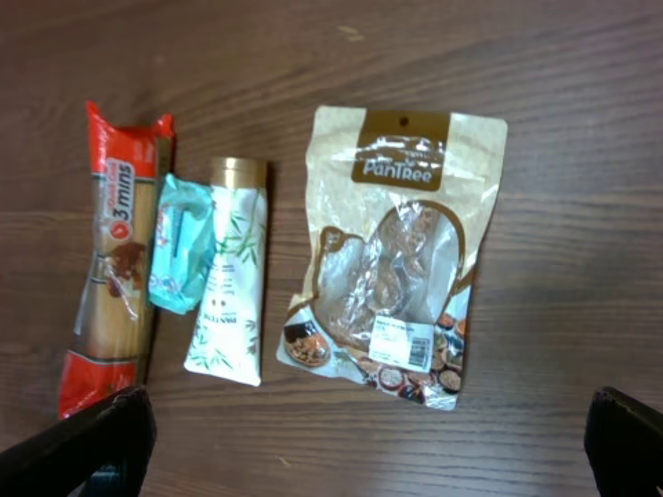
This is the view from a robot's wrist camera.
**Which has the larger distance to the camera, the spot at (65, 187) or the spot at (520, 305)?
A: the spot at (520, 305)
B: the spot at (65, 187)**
B: the spot at (65, 187)

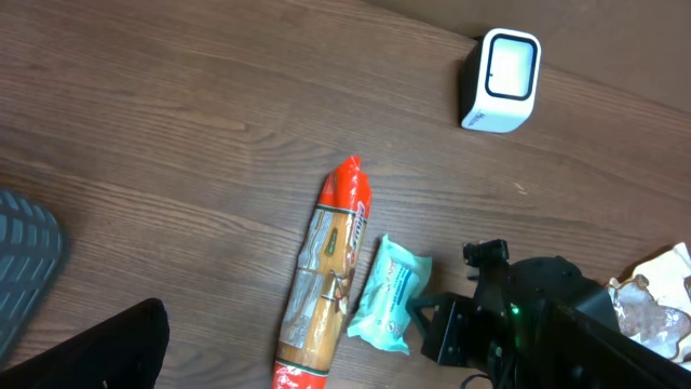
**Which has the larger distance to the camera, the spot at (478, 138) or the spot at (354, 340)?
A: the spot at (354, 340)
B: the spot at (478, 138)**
B: the spot at (478, 138)

